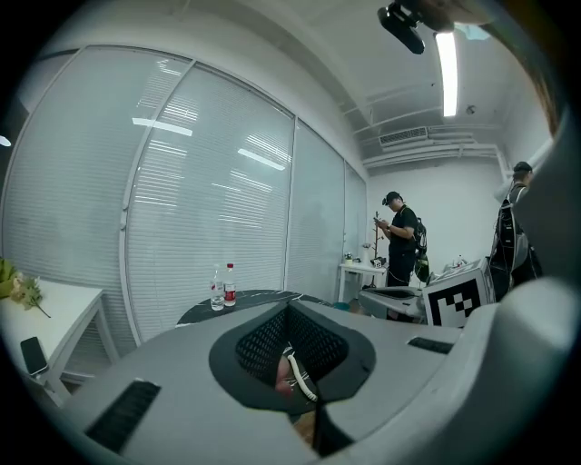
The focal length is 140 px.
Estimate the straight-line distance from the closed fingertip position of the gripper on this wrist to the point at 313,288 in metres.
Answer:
1.45

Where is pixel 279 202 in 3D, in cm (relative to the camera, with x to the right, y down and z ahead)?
(-8.9, -23.8, 109.8)

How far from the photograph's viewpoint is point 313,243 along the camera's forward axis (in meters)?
1.39

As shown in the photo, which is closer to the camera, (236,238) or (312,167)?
(236,238)

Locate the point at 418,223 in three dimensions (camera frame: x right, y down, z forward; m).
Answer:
(1.560, -0.101, 1.310)

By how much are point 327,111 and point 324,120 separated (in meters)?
0.28

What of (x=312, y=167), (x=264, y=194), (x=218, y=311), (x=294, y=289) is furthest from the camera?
(x=312, y=167)

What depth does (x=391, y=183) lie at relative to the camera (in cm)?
246.0

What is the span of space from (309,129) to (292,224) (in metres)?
1.14

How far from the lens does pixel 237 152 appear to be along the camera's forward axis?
0.84 metres

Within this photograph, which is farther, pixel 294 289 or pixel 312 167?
pixel 312 167

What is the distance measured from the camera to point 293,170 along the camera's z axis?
1178 millimetres

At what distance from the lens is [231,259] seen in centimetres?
85.3

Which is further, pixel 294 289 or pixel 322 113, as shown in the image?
pixel 322 113

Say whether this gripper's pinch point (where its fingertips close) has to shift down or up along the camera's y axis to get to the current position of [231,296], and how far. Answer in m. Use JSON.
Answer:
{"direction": "down", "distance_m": 0.282}

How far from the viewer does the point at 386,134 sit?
1.85 meters

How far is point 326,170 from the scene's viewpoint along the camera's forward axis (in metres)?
1.55

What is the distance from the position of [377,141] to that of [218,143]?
306.9 cm

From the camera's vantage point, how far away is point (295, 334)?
8.9 centimetres

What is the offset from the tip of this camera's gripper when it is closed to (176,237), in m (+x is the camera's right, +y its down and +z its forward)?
(-0.634, -0.024, 0.519)

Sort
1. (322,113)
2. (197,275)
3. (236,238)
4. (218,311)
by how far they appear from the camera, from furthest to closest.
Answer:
1. (322,113)
2. (236,238)
3. (197,275)
4. (218,311)

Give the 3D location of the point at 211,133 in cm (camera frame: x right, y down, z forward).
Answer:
(-50.9, -64.7, 70.6)

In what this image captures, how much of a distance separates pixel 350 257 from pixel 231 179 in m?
1.69

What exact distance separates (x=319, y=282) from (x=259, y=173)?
1275 millimetres

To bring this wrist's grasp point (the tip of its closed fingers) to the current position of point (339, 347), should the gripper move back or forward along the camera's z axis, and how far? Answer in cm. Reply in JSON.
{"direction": "back", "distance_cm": 5.5}

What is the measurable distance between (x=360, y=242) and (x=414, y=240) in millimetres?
1076

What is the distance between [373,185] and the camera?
268.9 cm
